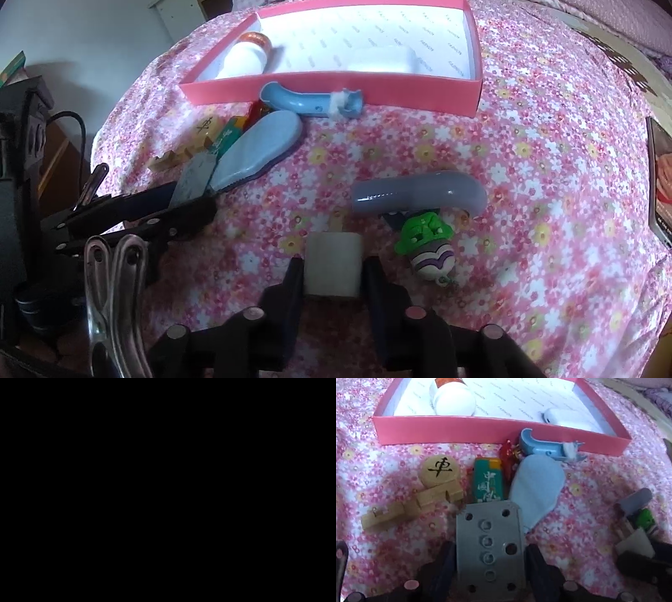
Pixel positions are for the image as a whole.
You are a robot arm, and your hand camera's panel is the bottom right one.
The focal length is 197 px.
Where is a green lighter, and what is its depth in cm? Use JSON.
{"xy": [488, 483], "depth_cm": 14.6}
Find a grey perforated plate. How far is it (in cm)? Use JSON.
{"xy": [489, 551], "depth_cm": 11.1}
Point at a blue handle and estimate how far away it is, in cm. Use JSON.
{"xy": [545, 446], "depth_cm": 17.6}
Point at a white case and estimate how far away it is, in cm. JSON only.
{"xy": [565, 417], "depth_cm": 19.8}
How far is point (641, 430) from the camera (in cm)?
27.9
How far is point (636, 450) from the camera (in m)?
0.235
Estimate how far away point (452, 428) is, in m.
0.159
